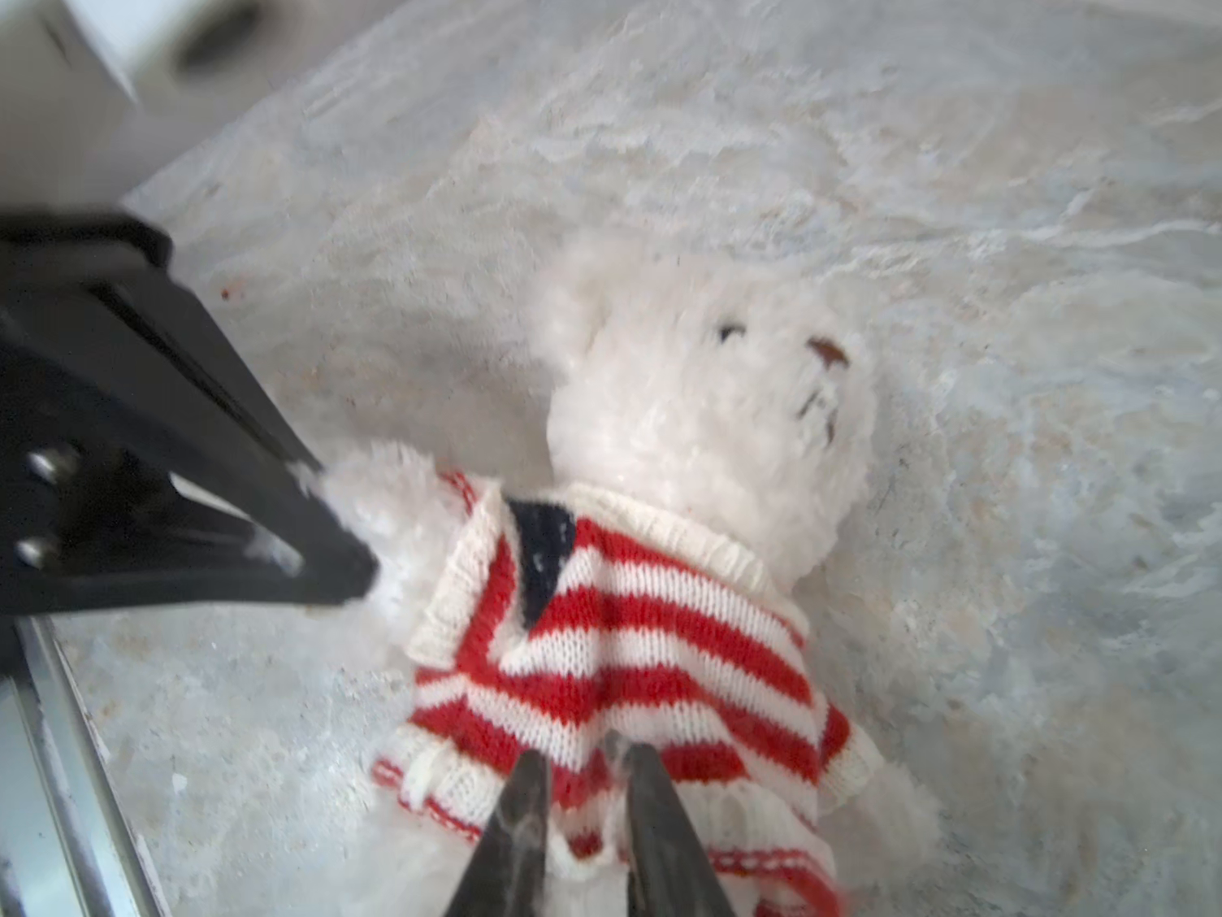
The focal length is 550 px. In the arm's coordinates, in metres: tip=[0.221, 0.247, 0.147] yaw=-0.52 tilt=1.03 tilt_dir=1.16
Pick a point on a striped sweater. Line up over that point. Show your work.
Striped sweater: pixel (627, 644)
Going straight down, the gripper lands at: (590, 790)
Gap right in the image: about 0.009 m
Gap up in the image: about 0.028 m
Image right, in the arm's axes = (cos(yaw), sin(yaw)) = (cos(-0.52), sin(-0.52)) = (0.868, -0.497)
Image up, in the arm's axes = (-sin(yaw), cos(yaw)) = (0.497, 0.868)
Move = gap right * image right + gap up * image up = 0.009 * (0.868, -0.497) + 0.028 * (0.497, 0.868) = (0.022, 0.020) m
New position = tip + move = (0.221, 0.247) + (0.022, 0.020) = (0.243, 0.267) m
Distance to move = sqrt(0.022^2 + 0.020^2) = 0.030 m
Lined up to begin with (within 0.02 m)? 0.030 >= 0.02, so no
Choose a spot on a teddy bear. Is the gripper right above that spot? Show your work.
Teddy bear: pixel (703, 397)
Going straight down, the gripper lands at: (590, 790)
Gap right in the image: about 0.035 m
Gap up in the image: about 0.092 m
Image right, in the arm's axes = (cos(yaw), sin(yaw)) = (cos(-0.52), sin(-0.52)) = (0.868, -0.497)
Image up, in the arm's axes = (-sin(yaw), cos(yaw)) = (0.497, 0.868)
Move = gap right * image right + gap up * image up = 0.035 * (0.868, -0.497) + 0.092 * (0.497, 0.868) = (0.076, 0.062) m
New position = tip + move = (0.221, 0.247) + (0.076, 0.062) = (0.297, 0.309) m
Distance to move = sqrt(0.076^2 + 0.062^2) = 0.098 m
Lined up (within 0.02 m)? 0.098 >= 0.02, so no
